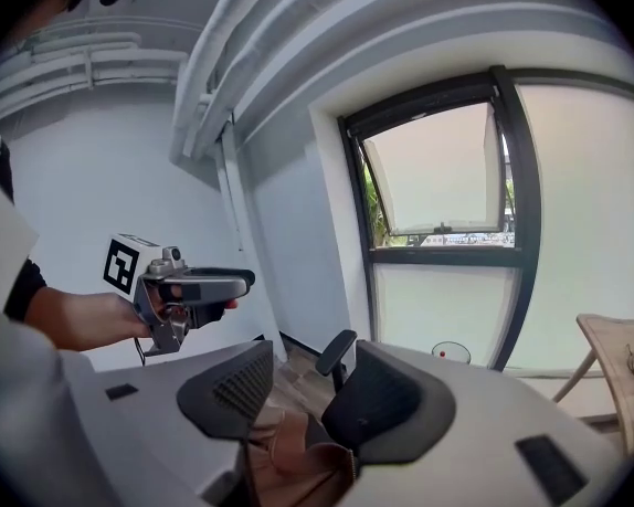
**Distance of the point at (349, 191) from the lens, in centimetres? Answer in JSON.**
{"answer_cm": 101.7}

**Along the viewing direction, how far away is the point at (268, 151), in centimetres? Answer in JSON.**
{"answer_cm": 106.7}

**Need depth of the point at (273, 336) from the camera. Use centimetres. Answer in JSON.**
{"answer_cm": 141.1}

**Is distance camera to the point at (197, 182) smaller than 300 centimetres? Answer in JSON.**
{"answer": true}

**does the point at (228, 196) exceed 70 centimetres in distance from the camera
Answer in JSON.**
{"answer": true}

